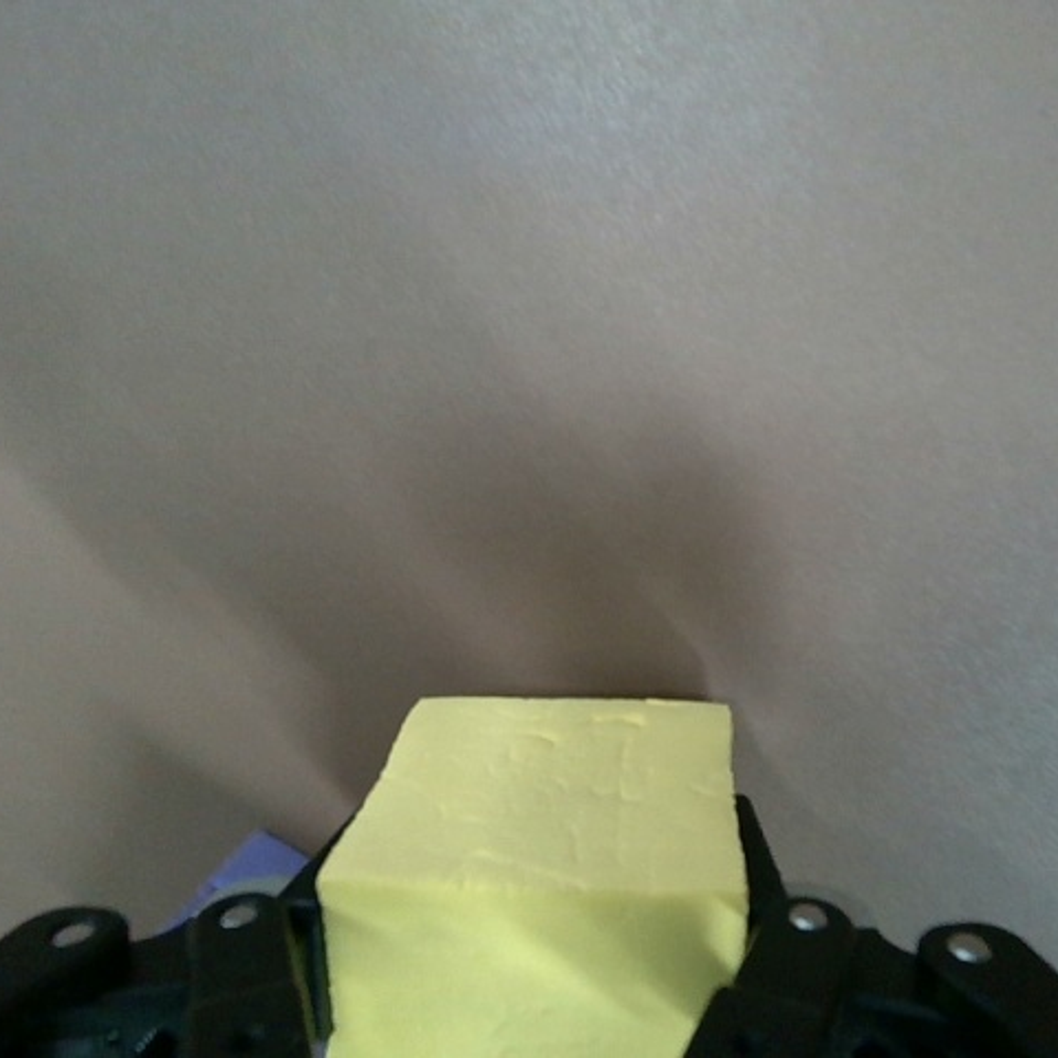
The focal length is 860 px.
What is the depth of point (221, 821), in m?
0.20
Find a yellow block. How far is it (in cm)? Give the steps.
Position in the image: (532, 887)
Edge pixels: (320, 878), (743, 878)
Size in the image = 743 - 320 = 423 px
True size ~ 6.0 cm
Distance from the camera = focal length * true size / size in the image = 860 * 6.0 / 423 = 12.2 cm
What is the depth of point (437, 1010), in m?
0.12
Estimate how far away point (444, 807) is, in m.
0.14
